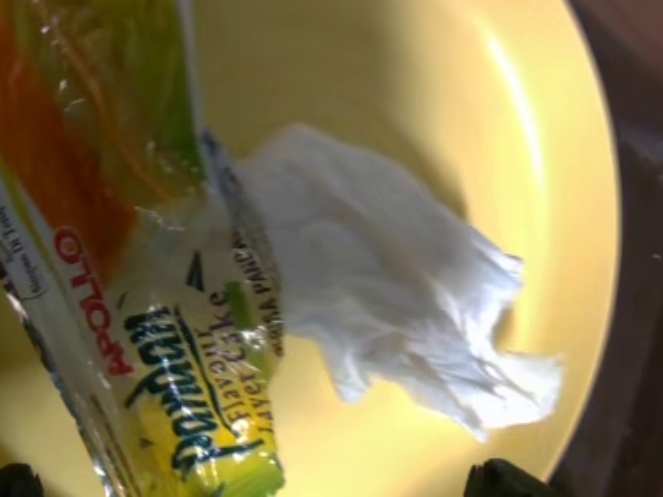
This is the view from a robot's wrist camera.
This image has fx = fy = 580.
> If you cut the photo vertically between the green-and-orange snack wrapper at 106,272 and the crumpled white tissue at 388,289, would the crumpled white tissue at 388,289 be on the left-hand piece?
no
> From the camera's view, can you rule out the green-and-orange snack wrapper at 106,272 being to the right of the crumpled white tissue at 388,289?
yes
> If the plate at 476,113 were slid straight up to the top edge of the photo, would it still be in the left half?
no
